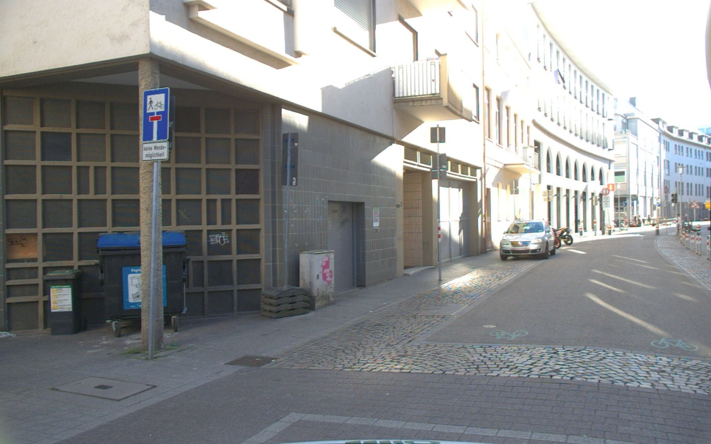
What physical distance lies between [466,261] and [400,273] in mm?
5840

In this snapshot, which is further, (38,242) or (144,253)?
(38,242)

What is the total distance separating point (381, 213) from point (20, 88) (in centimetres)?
836

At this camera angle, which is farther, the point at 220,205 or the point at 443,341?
the point at 220,205

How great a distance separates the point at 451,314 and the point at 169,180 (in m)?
5.22

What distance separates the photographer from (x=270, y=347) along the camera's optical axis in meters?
7.99

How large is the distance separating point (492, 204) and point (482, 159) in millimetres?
2980

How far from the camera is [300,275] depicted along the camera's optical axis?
11.0 metres

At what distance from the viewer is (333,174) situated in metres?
12.5

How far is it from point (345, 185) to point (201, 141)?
3.75 m

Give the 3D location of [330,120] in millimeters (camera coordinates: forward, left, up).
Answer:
(12449, 633, 1938)

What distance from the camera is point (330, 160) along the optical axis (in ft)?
40.7

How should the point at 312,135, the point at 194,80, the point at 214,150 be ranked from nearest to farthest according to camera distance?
the point at 194,80
the point at 214,150
the point at 312,135

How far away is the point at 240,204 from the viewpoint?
34.3 feet

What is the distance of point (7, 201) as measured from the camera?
361 inches

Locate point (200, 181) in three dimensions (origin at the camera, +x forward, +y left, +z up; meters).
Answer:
(10.24, 2.75, 0.61)

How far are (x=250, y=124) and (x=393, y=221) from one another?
6.11m

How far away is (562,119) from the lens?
53866 millimetres

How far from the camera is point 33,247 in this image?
9.38 m

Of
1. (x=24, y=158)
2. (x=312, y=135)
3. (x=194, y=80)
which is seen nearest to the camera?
(x=194, y=80)

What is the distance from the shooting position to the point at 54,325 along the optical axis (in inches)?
353

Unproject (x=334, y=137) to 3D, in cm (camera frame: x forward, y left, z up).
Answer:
(1257, 56, 162)

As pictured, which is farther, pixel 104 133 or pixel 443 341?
pixel 104 133
